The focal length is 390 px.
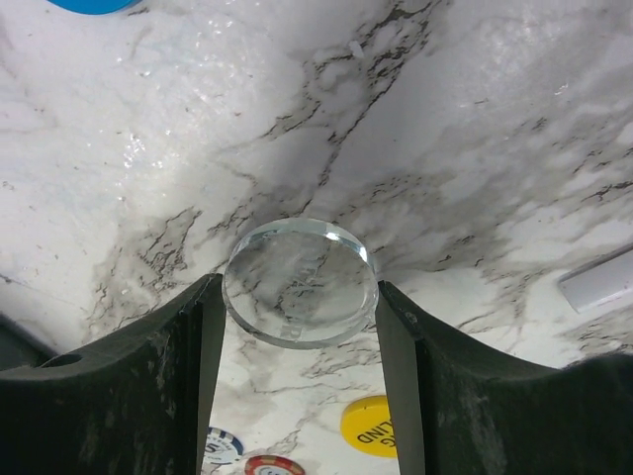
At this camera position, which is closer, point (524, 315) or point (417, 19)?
point (417, 19)

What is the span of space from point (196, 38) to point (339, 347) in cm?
13.5

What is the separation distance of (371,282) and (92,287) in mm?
127

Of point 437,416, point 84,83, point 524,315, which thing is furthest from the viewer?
point 524,315

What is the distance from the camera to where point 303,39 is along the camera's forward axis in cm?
10.8

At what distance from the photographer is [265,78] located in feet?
0.378

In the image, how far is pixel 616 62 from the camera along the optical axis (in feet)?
0.335

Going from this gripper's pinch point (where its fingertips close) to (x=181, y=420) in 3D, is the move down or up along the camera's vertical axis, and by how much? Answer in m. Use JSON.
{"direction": "down", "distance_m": 0.023}

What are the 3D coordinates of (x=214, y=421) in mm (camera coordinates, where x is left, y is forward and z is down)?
(31, 114, 54)

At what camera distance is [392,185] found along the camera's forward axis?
0.130 m

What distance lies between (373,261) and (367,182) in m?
0.033

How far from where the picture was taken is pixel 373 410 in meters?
0.195

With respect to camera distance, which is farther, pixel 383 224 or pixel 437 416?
pixel 383 224

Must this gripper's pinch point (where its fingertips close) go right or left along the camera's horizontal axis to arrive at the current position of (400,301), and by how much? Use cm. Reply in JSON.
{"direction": "right", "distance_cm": 3.0}

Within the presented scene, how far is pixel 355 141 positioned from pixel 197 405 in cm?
8.9

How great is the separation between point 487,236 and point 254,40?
0.325 feet

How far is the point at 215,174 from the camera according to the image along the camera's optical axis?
136 mm

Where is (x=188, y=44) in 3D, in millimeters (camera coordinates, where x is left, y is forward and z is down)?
(38, 112, -57)

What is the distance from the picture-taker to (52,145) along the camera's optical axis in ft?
0.449

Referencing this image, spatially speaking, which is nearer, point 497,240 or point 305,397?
point 497,240

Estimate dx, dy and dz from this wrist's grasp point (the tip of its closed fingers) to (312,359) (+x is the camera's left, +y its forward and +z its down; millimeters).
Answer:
(-2, 36, 38)

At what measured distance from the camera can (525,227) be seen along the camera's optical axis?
132 mm

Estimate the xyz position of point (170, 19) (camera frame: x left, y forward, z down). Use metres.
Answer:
(0.042, 0.109, -0.063)

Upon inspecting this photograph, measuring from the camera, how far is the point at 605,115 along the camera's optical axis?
0.109 m

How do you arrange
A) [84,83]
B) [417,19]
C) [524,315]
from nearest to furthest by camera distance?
[417,19] → [84,83] → [524,315]

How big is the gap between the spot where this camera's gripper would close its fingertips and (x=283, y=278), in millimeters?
9

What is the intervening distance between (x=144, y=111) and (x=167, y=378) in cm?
8.7
